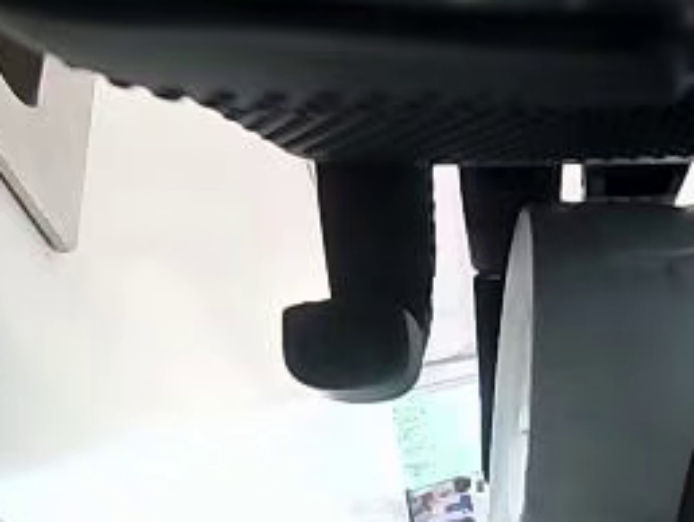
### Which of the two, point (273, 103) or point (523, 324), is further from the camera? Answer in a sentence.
Ranking point (273, 103) and point (523, 324) by depth, the farther comes out as point (523, 324).

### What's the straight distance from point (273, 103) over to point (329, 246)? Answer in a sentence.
Between point (273, 103) and point (329, 246), the distance is 6.3 cm.

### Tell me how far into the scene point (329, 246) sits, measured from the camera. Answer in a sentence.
Seen from the camera, point (329, 246) lies at a depth of 13.1 cm.

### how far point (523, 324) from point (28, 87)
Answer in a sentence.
A straight line from point (523, 324) to point (28, 87) would be 18.4 cm long.

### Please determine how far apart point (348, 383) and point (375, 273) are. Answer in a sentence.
As the crow flies, point (348, 383) to point (375, 273) is 1.7 cm.

